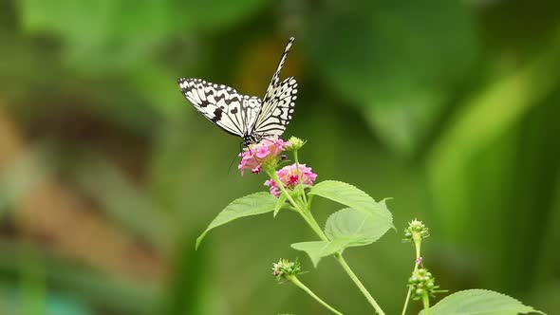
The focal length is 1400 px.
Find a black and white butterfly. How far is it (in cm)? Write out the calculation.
Pixel: (246, 106)
Edges: (185, 97), (293, 107)
Span in pixels = √((293 - 185)² + (107 - 97)²) = 108 px
Real span ≈ 6.0 cm
Depth = focal length × real span / span in pixels = 1400 × 6.0 / 108 = 77.8 cm
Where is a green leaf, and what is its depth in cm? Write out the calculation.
Pixel: (353, 199)
Edges: (316, 184), (392, 216)
Span in pixels = √((392 - 316)² + (216 - 184)²) = 82 px
Real span ≈ 4.1 cm
Depth = focal length × real span / span in pixels = 1400 × 4.1 / 82 = 70.0 cm
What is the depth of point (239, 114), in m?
0.783
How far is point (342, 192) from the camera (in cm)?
69.4
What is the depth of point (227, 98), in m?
0.793
